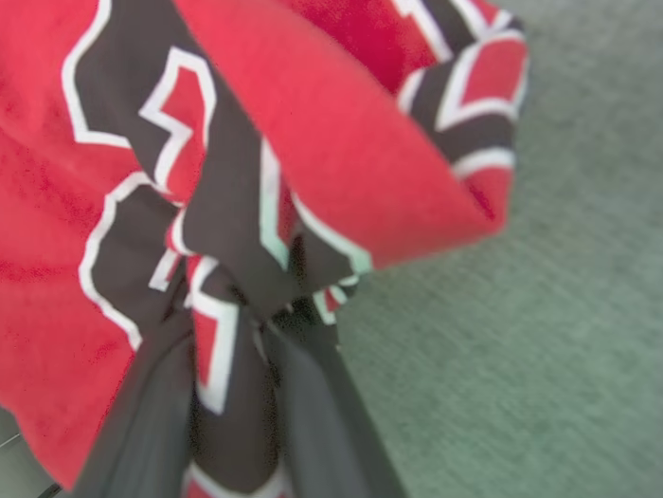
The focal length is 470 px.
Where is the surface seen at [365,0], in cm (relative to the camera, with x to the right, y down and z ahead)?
(0.6, -4.5, 8.5)

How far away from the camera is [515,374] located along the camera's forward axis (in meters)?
0.101

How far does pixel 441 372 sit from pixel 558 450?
2.5cm

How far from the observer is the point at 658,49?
0.275 feet

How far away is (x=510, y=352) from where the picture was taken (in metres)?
0.100

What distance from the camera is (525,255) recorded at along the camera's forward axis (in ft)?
0.313

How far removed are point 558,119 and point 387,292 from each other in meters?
0.044

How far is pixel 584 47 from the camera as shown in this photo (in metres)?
0.086

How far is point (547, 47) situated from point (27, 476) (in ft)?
1.261

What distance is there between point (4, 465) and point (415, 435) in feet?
1.097

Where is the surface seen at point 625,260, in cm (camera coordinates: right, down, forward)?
(5.0, 0.2, 9.2)

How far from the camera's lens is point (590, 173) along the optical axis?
0.090m

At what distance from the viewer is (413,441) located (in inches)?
4.38

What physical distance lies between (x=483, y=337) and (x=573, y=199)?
30 mm

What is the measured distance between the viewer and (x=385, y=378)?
4.30 inches

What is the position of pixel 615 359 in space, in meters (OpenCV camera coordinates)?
(0.050, 0.020, 0.096)

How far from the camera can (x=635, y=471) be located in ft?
0.327
